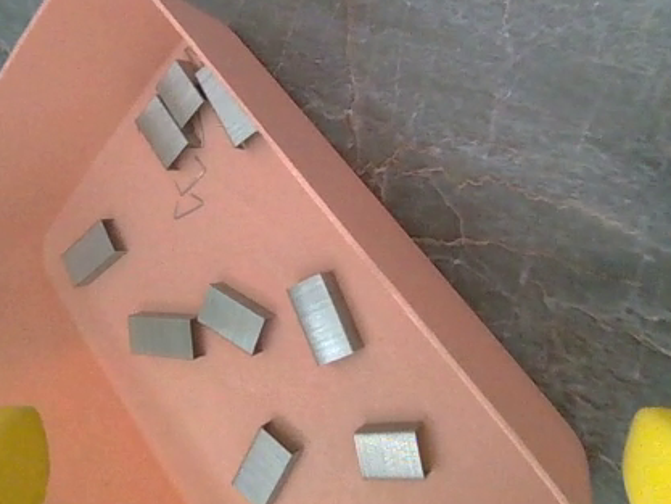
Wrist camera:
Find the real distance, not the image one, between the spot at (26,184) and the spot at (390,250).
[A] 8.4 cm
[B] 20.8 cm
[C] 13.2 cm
[C]
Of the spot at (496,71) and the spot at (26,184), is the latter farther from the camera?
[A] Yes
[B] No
[A]
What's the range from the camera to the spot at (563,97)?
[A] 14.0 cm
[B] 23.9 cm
[A]
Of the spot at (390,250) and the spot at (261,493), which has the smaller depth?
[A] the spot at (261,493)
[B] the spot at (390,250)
[B]
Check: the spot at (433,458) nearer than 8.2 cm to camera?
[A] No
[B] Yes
[A]
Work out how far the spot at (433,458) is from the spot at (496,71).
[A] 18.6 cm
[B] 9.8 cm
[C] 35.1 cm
[B]
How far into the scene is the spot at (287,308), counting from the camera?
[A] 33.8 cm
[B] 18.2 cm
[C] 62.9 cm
[B]
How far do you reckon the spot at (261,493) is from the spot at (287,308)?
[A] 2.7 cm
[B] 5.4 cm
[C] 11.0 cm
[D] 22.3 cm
[B]
